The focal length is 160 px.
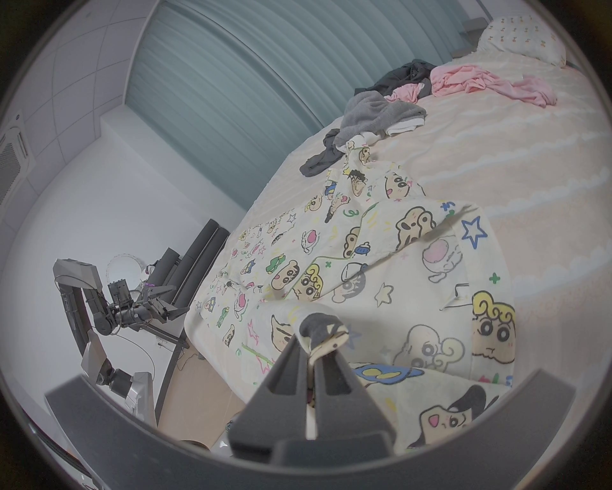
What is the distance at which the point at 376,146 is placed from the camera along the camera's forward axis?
317 millimetres

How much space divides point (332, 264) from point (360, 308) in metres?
0.064

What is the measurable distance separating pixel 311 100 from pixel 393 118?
1.261 meters

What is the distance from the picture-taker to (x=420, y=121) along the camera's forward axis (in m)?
0.253

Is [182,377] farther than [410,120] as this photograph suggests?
Yes

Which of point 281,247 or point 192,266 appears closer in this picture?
point 281,247

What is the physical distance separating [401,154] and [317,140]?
76.1cm

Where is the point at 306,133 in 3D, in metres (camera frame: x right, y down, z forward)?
(0.012, -1.043, 1.374)

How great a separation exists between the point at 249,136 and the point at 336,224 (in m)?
1.825

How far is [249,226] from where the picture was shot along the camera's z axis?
2.092ft

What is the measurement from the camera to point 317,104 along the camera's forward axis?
44.25 inches

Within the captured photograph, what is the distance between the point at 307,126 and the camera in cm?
131.8

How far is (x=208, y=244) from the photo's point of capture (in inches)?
76.49

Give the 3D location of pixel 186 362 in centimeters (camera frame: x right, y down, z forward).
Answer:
(-129.3, 127.7, 129.9)

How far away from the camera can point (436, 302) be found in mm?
95

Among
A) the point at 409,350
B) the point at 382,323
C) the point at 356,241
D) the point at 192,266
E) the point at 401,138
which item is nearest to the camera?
the point at 409,350

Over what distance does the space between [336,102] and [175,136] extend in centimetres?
200.1

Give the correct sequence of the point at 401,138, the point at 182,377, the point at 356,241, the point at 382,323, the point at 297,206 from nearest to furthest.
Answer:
the point at 382,323, the point at 356,241, the point at 401,138, the point at 297,206, the point at 182,377

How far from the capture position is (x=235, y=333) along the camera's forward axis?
22.9 cm

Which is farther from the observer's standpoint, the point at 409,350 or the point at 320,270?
the point at 320,270

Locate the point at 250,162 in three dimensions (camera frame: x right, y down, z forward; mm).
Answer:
(-655, -974, 1768)

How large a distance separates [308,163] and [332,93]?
1.129 m

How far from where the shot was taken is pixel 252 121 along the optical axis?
4.468 ft
